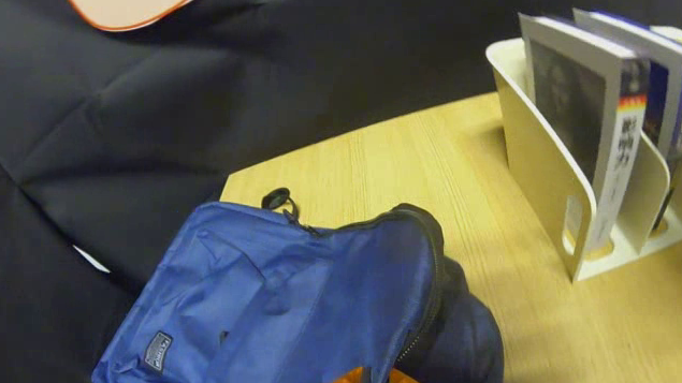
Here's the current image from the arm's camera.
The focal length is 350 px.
From the viewpoint of this photo, the spot at [434, 44] is 491mm away.
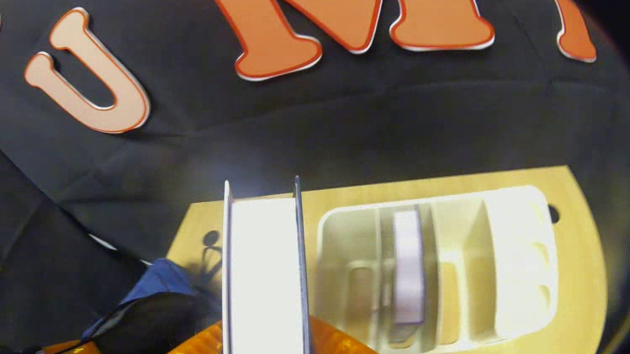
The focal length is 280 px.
From the viewpoint of this photo, the spot at [378, 124] is 449mm away.
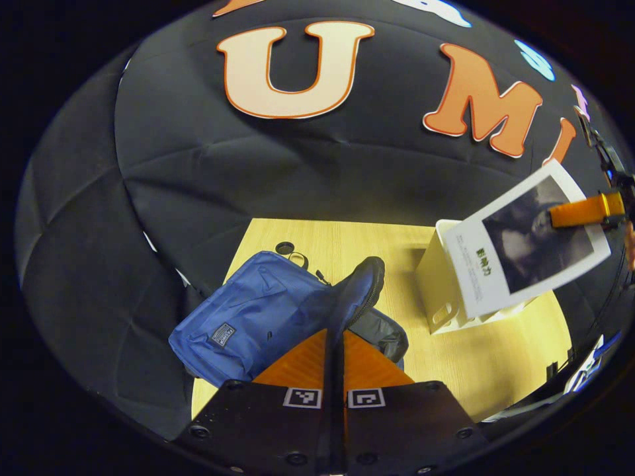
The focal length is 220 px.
From the viewpoint of this photo, the wooden table at [475, 350] is 344mm away.
